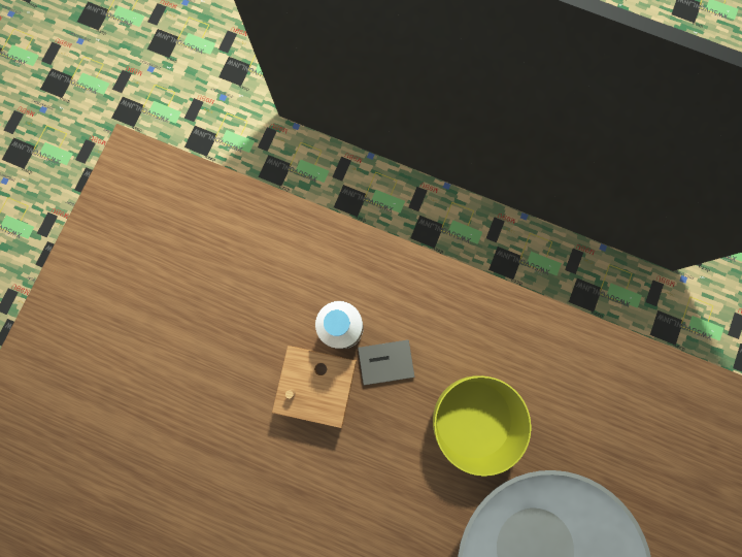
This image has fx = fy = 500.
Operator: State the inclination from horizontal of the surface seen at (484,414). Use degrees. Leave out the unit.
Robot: 0
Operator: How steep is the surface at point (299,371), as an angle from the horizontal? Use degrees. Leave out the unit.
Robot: 0
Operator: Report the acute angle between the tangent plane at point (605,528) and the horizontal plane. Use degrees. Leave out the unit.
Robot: 49
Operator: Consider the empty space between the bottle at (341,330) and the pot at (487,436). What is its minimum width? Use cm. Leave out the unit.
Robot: 13
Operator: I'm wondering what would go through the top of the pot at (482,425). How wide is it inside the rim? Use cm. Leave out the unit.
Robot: 12
